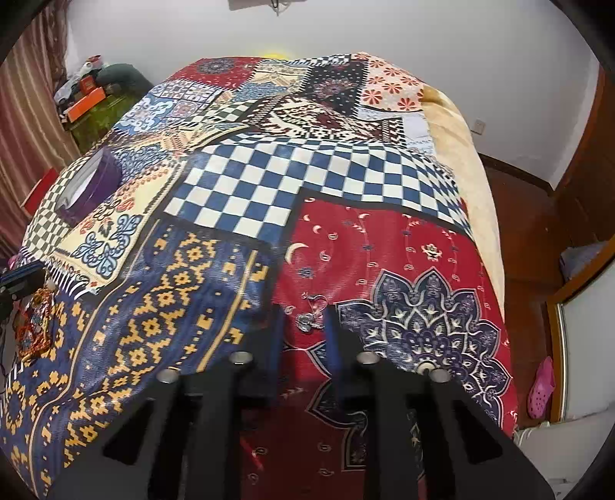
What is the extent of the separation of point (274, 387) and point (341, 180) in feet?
0.486

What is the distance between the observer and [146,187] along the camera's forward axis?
5.96 inches

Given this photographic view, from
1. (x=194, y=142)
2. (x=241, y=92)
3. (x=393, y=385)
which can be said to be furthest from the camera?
(x=241, y=92)

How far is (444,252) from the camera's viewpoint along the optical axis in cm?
13.5

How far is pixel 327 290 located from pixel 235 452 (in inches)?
3.79

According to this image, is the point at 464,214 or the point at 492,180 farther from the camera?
the point at 492,180

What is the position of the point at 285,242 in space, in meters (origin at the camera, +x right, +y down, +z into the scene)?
(-0.009, -0.007, 0.143)

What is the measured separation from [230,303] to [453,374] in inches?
4.96

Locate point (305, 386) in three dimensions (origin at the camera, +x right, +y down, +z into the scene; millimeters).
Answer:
(2, 59, 94)

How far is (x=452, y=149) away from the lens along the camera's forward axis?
0.285 metres

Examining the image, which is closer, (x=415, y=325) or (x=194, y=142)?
(x=415, y=325)

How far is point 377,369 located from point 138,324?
0.367 feet

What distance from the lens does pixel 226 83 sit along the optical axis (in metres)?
0.448

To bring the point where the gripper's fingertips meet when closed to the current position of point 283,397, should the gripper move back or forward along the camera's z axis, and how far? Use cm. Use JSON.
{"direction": "back", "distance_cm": 4.1}

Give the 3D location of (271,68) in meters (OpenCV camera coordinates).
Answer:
(-0.072, -0.482, 0.474)

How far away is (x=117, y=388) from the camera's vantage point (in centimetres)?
7.0

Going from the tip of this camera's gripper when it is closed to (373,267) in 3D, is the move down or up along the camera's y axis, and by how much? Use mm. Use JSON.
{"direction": "up", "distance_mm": 29}

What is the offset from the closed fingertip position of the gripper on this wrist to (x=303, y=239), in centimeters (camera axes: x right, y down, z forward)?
(0.1, -4.6, 1.6)

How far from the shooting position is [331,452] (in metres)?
0.072

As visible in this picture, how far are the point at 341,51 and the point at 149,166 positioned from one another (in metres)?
1.227

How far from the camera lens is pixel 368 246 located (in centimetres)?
14.1

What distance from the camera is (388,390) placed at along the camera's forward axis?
0.202 feet

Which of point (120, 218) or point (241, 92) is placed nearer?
point (120, 218)

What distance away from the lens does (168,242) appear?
0.442 feet

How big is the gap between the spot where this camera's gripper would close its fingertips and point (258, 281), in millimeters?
32

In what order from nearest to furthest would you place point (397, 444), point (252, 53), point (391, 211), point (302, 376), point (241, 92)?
point (397, 444) → point (302, 376) → point (391, 211) → point (241, 92) → point (252, 53)
